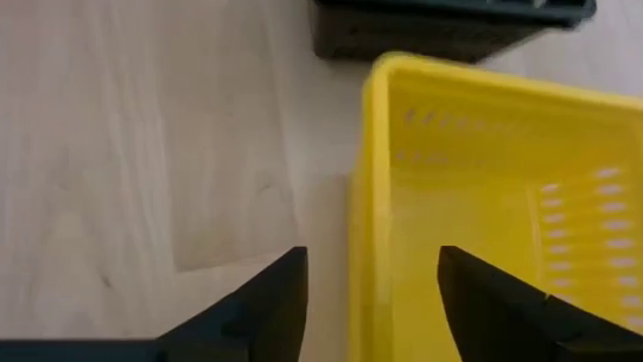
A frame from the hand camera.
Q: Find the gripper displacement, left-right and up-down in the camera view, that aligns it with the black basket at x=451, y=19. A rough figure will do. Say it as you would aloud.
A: thirty-one millimetres to the right, sixty-seven millimetres up
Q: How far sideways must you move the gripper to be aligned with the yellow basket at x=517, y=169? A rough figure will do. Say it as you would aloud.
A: seventy-one millimetres to the right
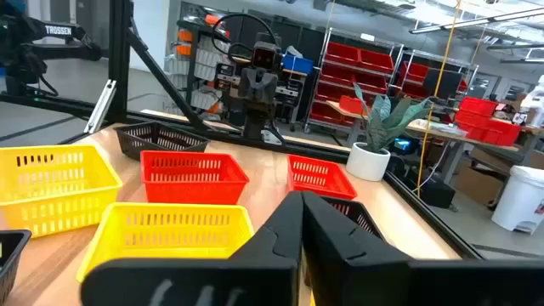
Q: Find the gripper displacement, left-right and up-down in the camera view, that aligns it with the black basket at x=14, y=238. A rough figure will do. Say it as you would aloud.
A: two hundred twenty-eight millimetres to the left, ninety-one millimetres down
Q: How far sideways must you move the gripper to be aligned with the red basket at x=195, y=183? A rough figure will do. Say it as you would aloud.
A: one hundred fifteen millimetres to the left
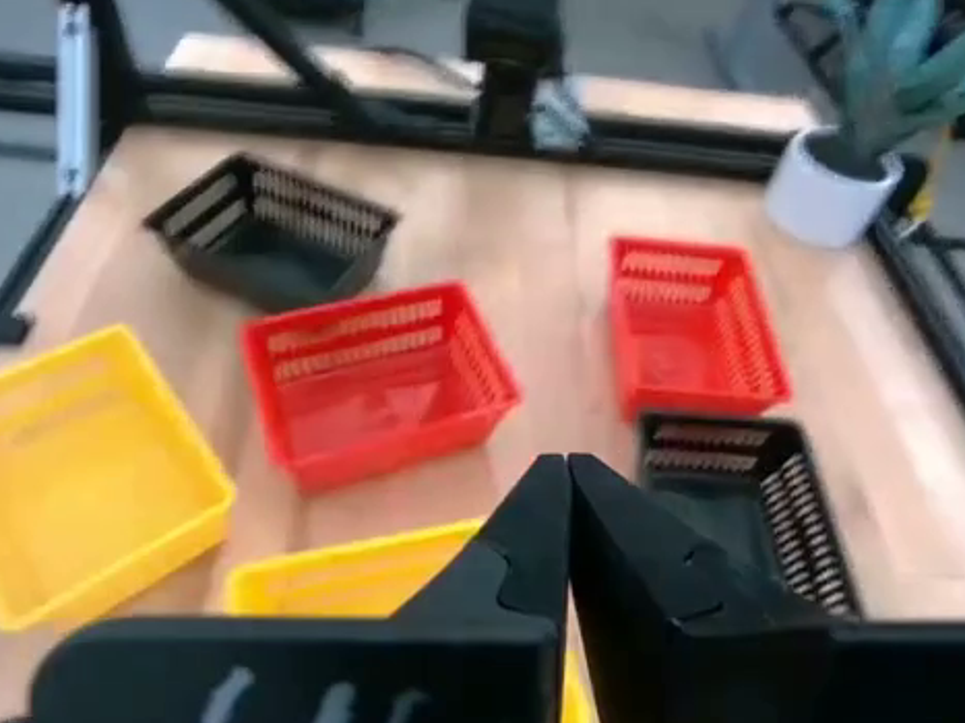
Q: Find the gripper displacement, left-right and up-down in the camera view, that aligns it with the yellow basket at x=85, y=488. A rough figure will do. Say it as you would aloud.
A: two hundred fifty-two millimetres to the left, one hundred forty-nine millimetres down
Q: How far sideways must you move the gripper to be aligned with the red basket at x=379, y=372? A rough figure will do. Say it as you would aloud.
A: ninety-two millimetres to the left
